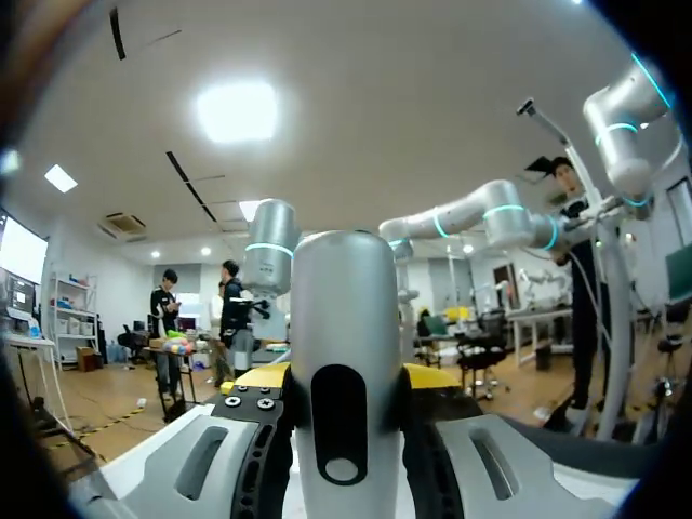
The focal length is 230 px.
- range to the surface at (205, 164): 6.4ft
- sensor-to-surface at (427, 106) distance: 5.2ft
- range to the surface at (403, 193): 10.0ft
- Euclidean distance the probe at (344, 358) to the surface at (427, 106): 7.3ft
